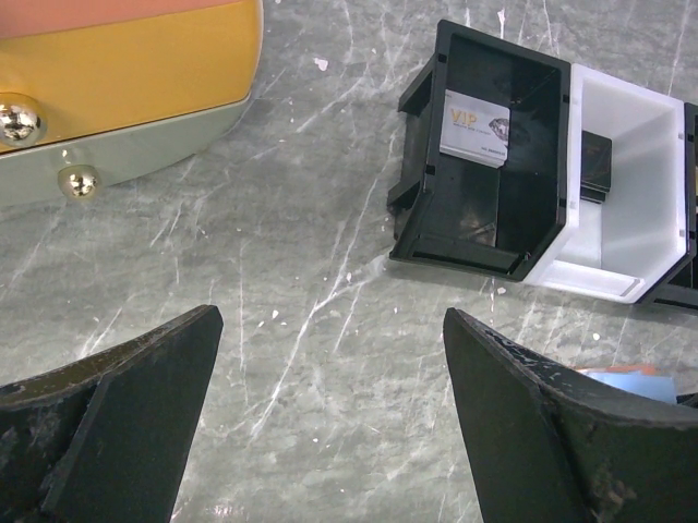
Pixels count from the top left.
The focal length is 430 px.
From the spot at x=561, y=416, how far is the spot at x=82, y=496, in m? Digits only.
0.083
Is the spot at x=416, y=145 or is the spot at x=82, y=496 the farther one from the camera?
spot at x=416, y=145
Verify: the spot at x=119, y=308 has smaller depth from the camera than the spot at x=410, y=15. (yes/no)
yes
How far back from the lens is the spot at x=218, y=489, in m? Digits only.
0.306
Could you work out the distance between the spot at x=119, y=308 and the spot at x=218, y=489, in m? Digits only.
0.149
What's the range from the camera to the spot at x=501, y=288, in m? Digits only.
0.391
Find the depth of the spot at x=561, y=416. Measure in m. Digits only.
0.070
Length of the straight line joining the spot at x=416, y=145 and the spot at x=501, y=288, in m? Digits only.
0.152
